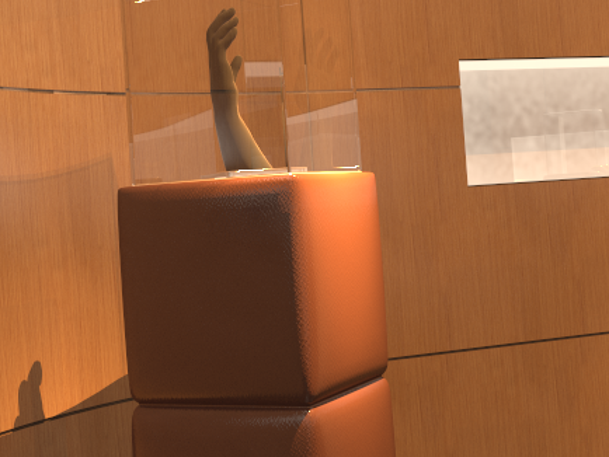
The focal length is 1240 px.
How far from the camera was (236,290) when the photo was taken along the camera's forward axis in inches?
104

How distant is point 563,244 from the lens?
411 cm

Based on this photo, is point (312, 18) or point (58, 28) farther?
point (58, 28)

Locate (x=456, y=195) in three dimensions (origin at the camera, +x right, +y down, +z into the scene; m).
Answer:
(0.48, -0.11, 3.96)

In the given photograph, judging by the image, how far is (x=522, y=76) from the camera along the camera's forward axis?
406 cm

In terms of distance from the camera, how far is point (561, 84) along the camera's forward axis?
4124 mm

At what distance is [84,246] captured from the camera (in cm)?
328

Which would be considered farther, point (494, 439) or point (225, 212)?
point (494, 439)

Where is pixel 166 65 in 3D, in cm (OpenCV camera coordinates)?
(-31, -36, 274)

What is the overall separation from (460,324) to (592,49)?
1036 millimetres

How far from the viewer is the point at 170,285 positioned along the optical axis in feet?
8.90

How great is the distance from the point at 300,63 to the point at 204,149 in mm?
283

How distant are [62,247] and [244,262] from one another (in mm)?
764

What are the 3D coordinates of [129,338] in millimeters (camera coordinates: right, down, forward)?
(-389, 244, 2776)

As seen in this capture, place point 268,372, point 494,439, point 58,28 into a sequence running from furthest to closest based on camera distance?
point 494,439
point 58,28
point 268,372

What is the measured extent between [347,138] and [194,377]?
668 millimetres

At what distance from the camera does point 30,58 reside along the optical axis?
3.13 m

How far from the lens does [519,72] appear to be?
4060mm

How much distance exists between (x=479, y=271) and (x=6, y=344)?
1.61 meters

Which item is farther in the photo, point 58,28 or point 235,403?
point 58,28

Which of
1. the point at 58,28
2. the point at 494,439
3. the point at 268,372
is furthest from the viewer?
the point at 494,439

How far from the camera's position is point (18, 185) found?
10.1 ft

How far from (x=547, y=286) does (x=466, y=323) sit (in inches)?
12.7
